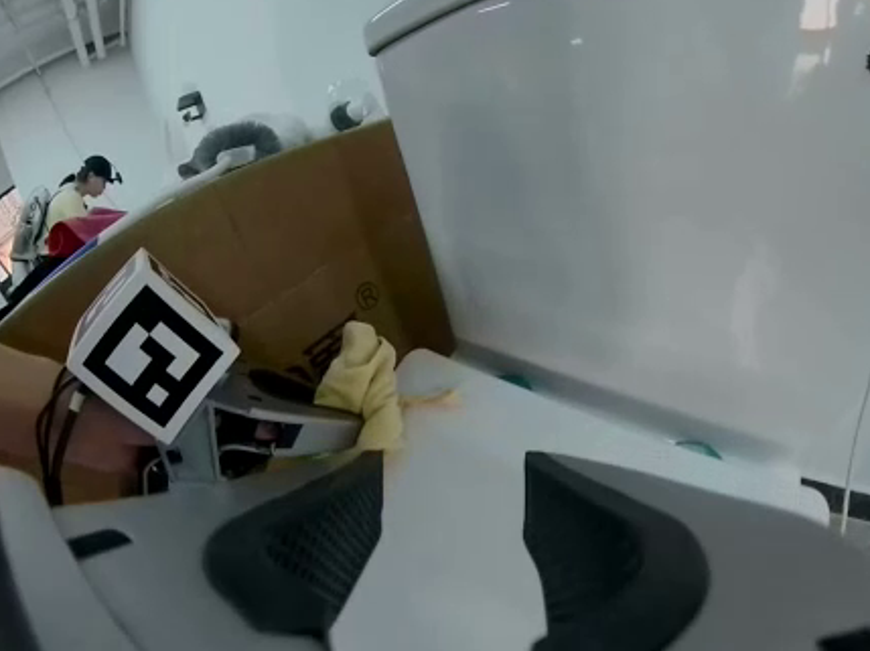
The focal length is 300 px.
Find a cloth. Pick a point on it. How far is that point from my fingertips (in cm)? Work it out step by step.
Where the fingertips would meet: at (427, 443), depth ≈ 10.7 cm
Cloth: at (357, 382), depth ≈ 22.7 cm
Ahead = object depth - fingertip depth = 22.7 - 10.7 = 12.0 cm
Right of the fingertips ≈ -6.1 cm
Down from the fingertips ≈ 1.1 cm
Distance = √(ahead² + right² + down²) = √(12.0² + (-6.1)² + 1.1²) = 13.5 cm
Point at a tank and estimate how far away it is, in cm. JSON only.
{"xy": [682, 132], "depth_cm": 10.9}
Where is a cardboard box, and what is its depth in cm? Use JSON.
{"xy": [305, 242], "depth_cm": 29.8}
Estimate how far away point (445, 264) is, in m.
0.28
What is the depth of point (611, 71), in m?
0.11
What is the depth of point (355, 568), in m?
0.07
